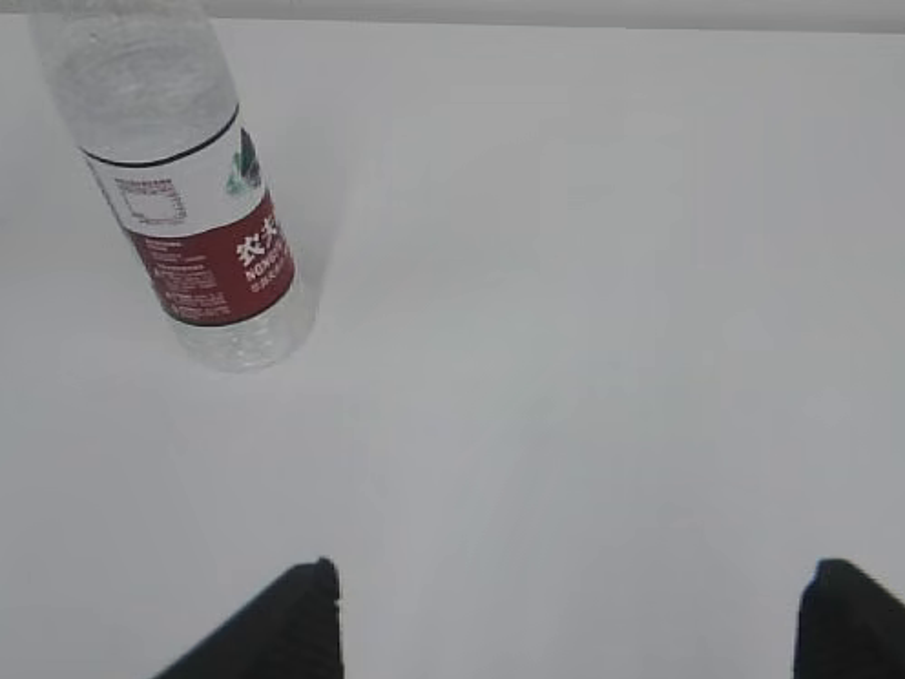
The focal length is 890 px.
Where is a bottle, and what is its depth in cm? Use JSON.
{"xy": [181, 183], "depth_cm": 34.0}
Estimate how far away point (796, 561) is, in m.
0.365
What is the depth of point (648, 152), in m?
0.529
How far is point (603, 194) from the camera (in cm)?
50.7
